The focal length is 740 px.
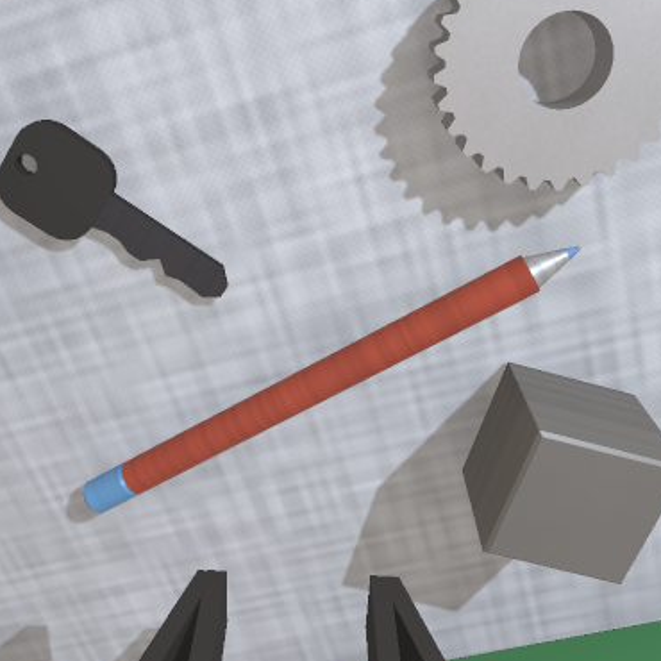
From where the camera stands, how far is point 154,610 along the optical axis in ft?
0.606

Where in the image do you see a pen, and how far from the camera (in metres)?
(327,377), 0.149 metres

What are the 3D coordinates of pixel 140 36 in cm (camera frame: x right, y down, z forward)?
(-3.4, -5.2, 13.0)

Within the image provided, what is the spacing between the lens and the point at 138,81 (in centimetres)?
13.3

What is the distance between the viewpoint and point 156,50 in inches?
5.15

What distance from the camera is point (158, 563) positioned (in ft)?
0.586

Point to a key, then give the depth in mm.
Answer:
(92, 200), 139 mm

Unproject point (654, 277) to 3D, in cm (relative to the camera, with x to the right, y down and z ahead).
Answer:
(6.3, -1.0, 14.7)

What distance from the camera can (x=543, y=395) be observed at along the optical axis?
144 mm

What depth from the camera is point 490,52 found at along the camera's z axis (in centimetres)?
12.1

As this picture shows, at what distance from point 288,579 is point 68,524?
5.4cm

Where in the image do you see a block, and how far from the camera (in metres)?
(568, 474), 0.133 metres

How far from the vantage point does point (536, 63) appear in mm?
131

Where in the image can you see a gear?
[620, 25]

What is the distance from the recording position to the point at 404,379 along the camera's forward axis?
0.515 ft
